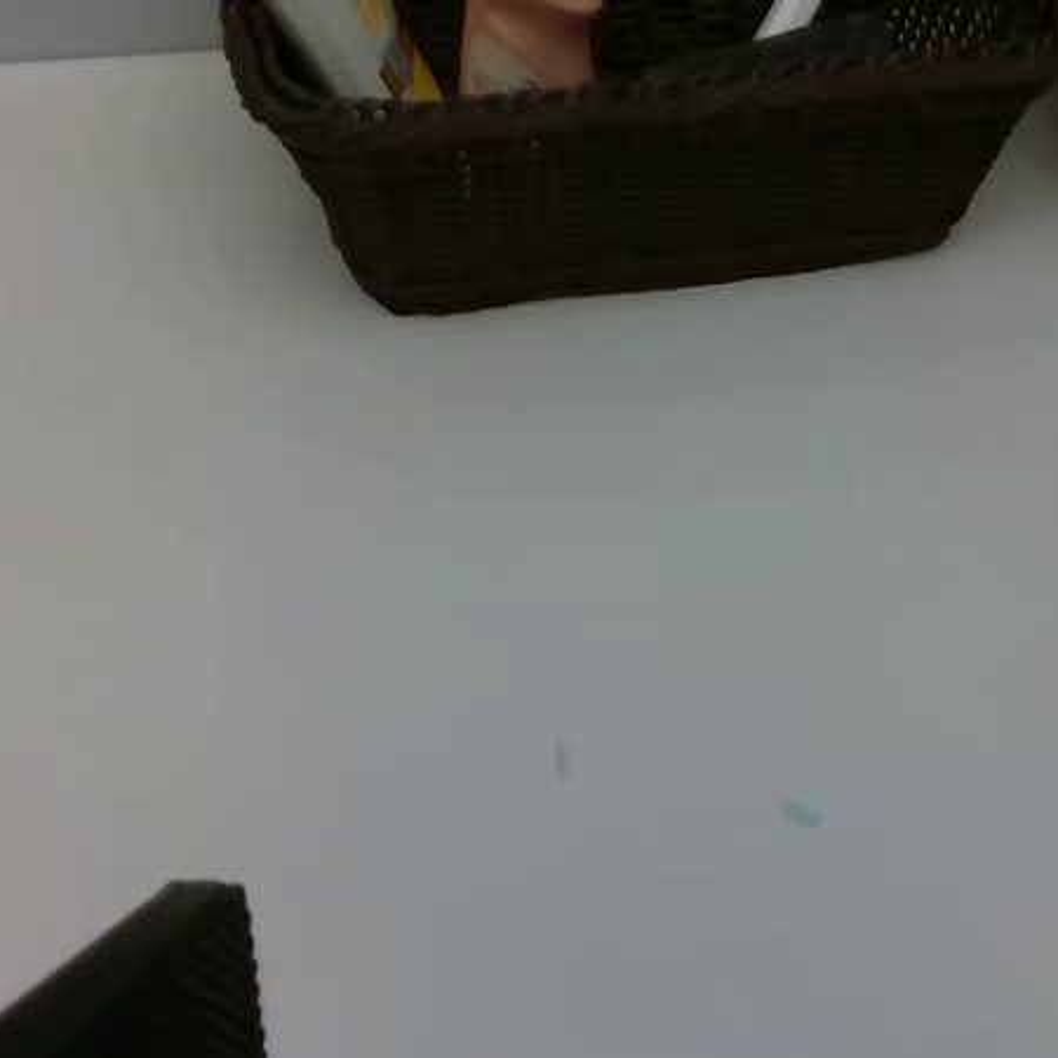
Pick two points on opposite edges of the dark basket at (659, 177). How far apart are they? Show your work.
Physical size ≈ 20.0 cm
Opposite edges: (292, 157), (998, 157)
Apparent size = 998 − 292 = 706 px
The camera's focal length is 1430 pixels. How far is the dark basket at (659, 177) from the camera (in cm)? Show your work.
Depth = focal length × physical size / apparent size = 1430 × 20.0 / 706 = 40.5 cm
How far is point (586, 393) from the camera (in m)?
0.416
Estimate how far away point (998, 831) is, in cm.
32.9
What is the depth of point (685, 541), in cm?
38.1
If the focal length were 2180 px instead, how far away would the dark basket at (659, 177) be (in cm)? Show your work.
Depth = focal length × physical size / apparent size = 2180 × 20.0 / 706 = 61.8 cm
